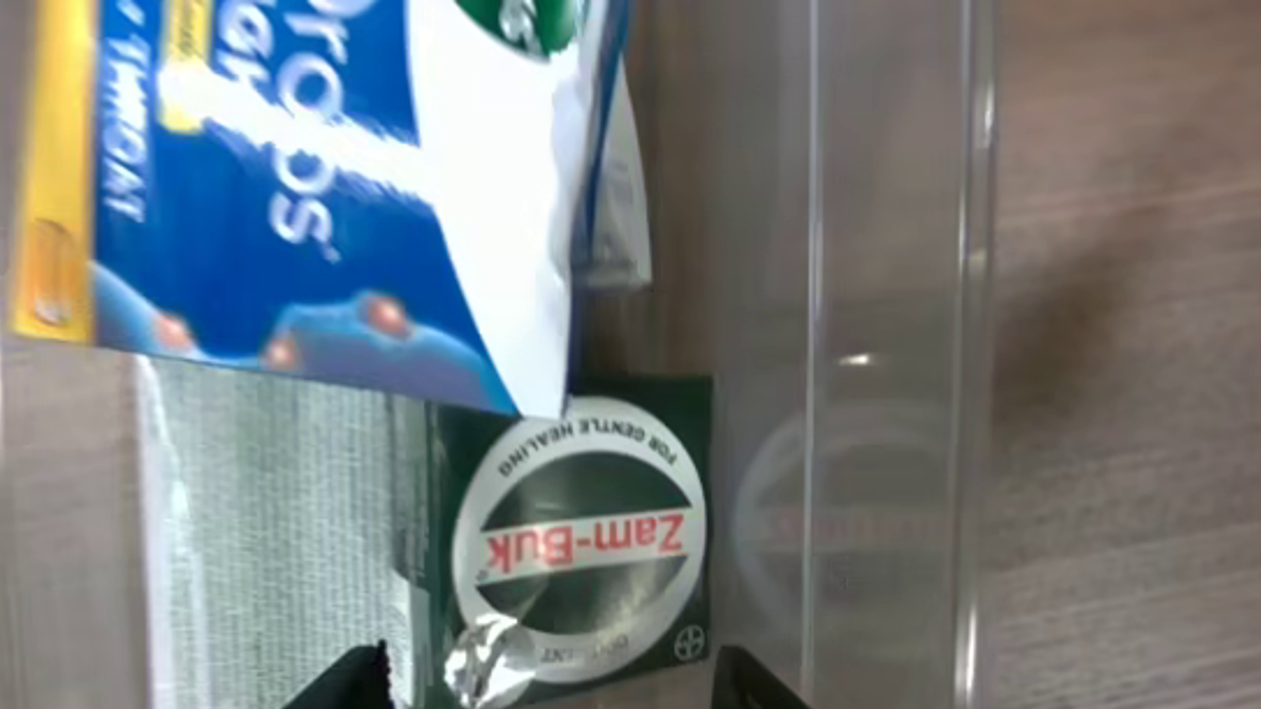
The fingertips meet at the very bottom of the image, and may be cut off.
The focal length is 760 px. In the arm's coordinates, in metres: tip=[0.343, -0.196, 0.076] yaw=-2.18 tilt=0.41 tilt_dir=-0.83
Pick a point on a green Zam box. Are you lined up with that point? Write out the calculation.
Green Zam box: at (550, 603)
Spot straight below the gripper: (524, 570)
Offset right in the picture: about 0.005 m
Offset up in the picture: about -0.007 m
Picture right, in the arm's axes = (cos(yaw), sin(yaw)) = (cos(-2.18), sin(-2.18)) = (-0.572, -0.820)
Picture up, in the arm's axes = (-sin(yaw), cos(yaw)) = (0.820, -0.572)
Move = offset right * picture right + offset up * picture up = 0.005 * (-0.572, -0.820) + (-0.007) * (0.820, -0.572) = (-0.009, 0.000) m
Goal = tip + move = (0.343, -0.196) + (-0.009, 0.000) = (0.334, -0.196) m
Distance to move = sqrt((-0.009)^2 + 0.000^2) = 0.009 m
Lined up (within 0.02 m)? 0.009 < 0.02, so yes
